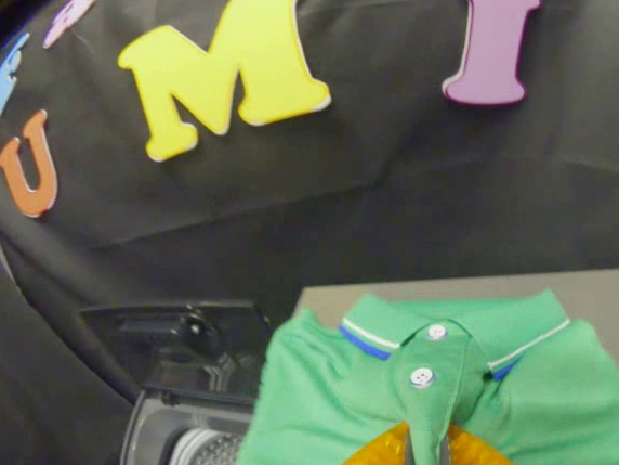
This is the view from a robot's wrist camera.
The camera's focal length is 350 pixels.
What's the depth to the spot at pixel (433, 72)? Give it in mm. 510
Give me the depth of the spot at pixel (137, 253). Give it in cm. 82.0
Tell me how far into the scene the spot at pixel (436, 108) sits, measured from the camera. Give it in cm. 55.3
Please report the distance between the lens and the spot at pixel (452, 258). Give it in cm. 72.8
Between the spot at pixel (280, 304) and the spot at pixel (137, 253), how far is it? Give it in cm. 40.1
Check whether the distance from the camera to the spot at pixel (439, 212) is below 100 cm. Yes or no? Yes
